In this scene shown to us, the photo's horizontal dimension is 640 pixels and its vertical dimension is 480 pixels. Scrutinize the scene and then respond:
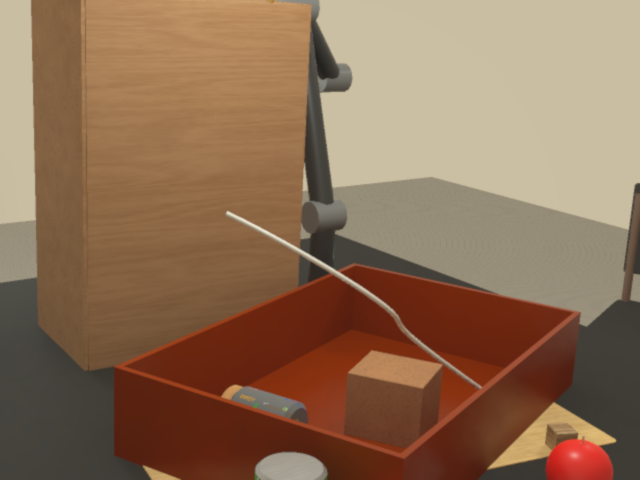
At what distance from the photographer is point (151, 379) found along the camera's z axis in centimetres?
120.5

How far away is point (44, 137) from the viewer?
5.169 ft

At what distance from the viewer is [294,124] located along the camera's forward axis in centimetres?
161.6

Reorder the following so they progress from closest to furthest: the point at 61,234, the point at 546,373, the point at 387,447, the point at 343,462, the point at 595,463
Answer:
1. the point at 343,462
2. the point at 595,463
3. the point at 387,447
4. the point at 546,373
5. the point at 61,234

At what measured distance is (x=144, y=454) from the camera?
4.054 feet

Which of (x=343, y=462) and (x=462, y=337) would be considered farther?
(x=462, y=337)

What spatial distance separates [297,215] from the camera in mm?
1662

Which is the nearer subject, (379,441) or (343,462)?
(343,462)

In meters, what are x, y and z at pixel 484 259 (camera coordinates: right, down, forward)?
(0.890, 0.105, 5.424)

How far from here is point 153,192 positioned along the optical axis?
4.953ft

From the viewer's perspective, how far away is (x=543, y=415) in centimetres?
144.6

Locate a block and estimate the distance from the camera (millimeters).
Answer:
[559,434], 1320 millimeters

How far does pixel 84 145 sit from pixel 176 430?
46.4 centimetres

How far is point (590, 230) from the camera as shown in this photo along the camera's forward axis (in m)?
6.20

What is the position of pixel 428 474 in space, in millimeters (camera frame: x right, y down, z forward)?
(119, 258, 1104)

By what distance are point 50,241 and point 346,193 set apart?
5.33m

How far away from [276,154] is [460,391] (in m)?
0.47

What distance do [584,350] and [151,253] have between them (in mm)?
754
